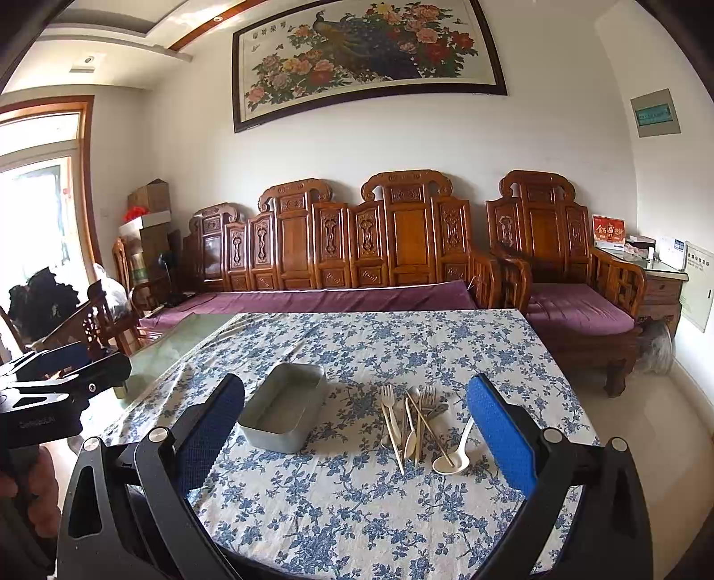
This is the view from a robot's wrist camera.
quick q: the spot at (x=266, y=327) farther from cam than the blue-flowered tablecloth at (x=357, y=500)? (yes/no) Yes
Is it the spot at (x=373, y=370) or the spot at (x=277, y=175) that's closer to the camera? The spot at (x=373, y=370)
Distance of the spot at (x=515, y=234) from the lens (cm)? 132.5cm
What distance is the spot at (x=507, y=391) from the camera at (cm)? 48.3cm
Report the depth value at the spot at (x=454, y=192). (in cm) 141.8cm
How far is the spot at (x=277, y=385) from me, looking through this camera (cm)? 58.3cm
